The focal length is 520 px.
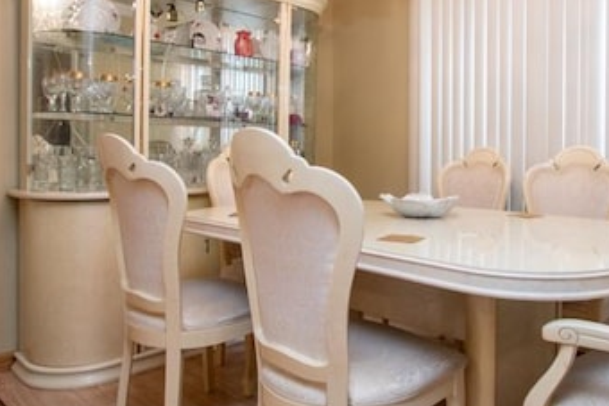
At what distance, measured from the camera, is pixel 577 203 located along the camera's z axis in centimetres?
219

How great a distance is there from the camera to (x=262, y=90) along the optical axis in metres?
3.21

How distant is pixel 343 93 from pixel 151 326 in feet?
7.89

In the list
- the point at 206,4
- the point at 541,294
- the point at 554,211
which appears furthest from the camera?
the point at 206,4

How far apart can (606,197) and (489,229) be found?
2.90ft

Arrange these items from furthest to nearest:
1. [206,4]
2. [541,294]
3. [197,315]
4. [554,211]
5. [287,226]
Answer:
[206,4], [554,211], [197,315], [287,226], [541,294]

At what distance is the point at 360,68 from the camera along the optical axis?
3.65 meters

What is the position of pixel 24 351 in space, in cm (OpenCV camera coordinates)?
(-126, 66, 274)

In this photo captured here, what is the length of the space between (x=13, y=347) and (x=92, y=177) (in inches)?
35.5

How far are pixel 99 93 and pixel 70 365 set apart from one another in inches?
48.7

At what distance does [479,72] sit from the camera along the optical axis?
2831 mm

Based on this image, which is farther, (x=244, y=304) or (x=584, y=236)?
(x=244, y=304)

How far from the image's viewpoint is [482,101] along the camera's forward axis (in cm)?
283

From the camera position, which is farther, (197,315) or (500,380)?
(197,315)

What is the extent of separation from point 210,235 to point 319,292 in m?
0.82

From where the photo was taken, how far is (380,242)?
4.65 ft

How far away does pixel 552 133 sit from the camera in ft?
8.25

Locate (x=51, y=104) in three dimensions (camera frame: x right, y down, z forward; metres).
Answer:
(-1.16, -0.48, 2.63)

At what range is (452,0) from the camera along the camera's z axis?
292 cm

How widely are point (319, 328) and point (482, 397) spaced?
0.56m

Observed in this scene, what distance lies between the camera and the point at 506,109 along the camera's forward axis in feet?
8.93

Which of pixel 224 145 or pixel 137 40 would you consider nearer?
pixel 137 40

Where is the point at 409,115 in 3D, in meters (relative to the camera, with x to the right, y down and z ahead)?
(0.69, -0.58, 3.29)
